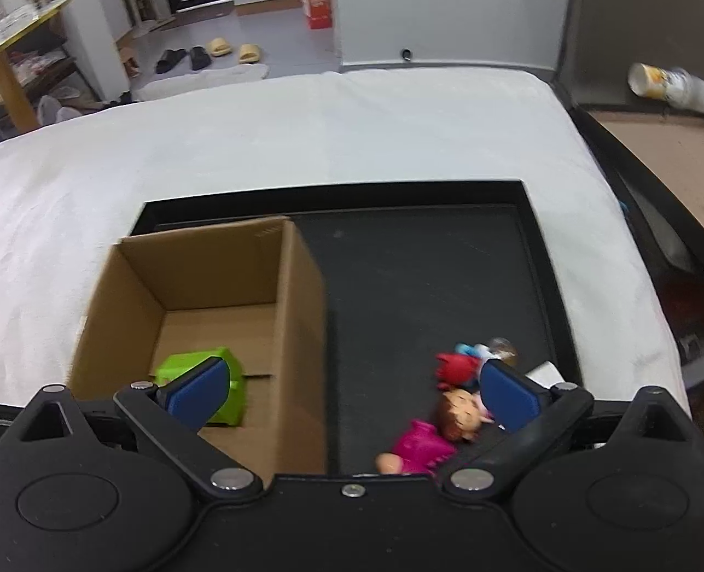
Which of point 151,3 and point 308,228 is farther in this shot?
point 151,3

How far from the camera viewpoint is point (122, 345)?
28.5cm

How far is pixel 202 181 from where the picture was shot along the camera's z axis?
486 mm

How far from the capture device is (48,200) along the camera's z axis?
0.511 meters

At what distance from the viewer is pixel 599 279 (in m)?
0.336

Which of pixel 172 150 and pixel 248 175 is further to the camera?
pixel 172 150

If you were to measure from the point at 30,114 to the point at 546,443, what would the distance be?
1421 mm

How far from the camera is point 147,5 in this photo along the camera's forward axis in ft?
7.987

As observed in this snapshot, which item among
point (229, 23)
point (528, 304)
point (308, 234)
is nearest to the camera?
point (528, 304)

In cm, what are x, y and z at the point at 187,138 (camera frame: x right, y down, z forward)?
(-24.9, -22.0, 55.4)

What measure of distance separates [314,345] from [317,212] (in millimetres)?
183

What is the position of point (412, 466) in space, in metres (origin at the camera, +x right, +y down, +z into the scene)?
(0.039, 0.117, 0.244)

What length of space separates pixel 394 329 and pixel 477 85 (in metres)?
0.450

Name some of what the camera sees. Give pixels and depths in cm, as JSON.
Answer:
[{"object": "shallow black rectangular tray", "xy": [452, 254], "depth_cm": 37.2}, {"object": "magenta dress", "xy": [422, 445], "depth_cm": 25.3}, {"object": "white plush cover", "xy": [288, 139], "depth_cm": 52.0}]

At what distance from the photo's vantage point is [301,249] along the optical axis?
27.7 cm

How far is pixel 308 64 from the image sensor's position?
1.650m

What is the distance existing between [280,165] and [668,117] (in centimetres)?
71.3

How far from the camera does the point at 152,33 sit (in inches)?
92.97
